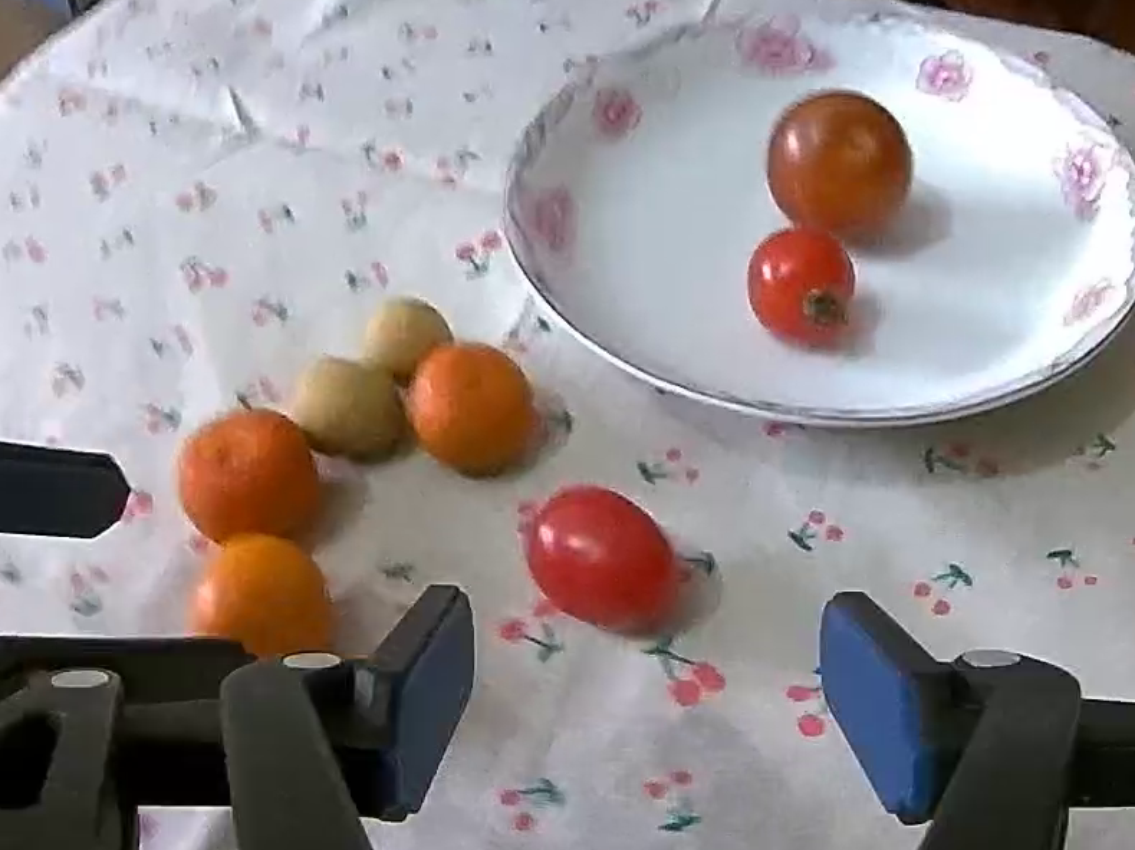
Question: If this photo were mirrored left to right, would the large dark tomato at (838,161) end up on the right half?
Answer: No

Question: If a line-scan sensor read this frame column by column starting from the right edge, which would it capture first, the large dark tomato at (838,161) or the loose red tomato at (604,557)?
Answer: The large dark tomato

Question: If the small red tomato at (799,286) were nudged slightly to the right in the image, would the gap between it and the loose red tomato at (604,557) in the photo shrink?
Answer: No

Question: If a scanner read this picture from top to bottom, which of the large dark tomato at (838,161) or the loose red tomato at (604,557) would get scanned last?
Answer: The loose red tomato

